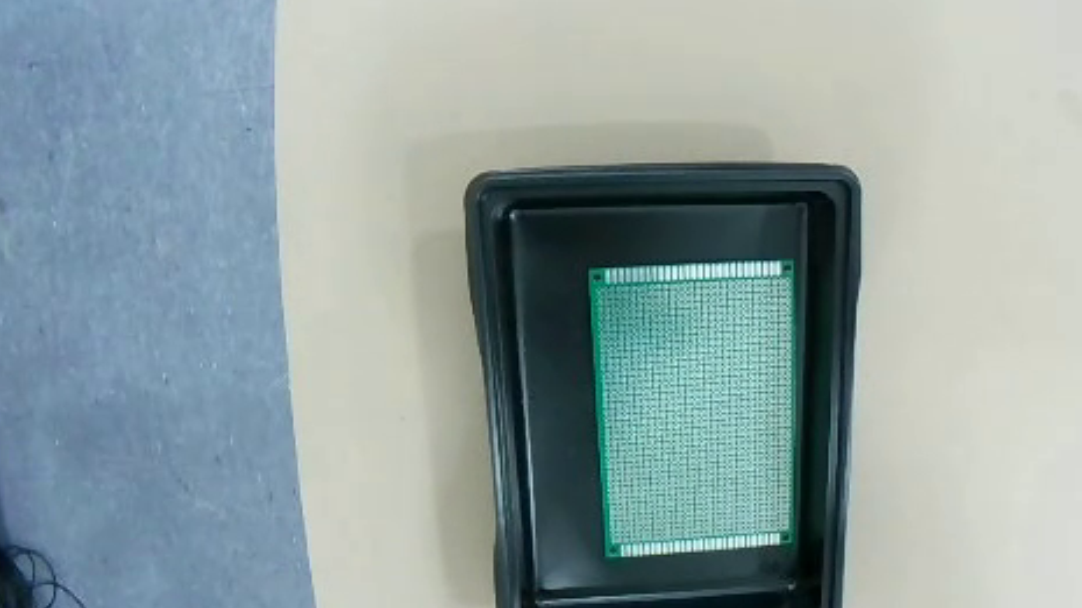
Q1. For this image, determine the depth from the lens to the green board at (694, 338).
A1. Around 32.1 centimetres.

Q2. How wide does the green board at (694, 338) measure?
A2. Around 7.8 centimetres.

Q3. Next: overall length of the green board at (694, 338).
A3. Around 11.8 centimetres.

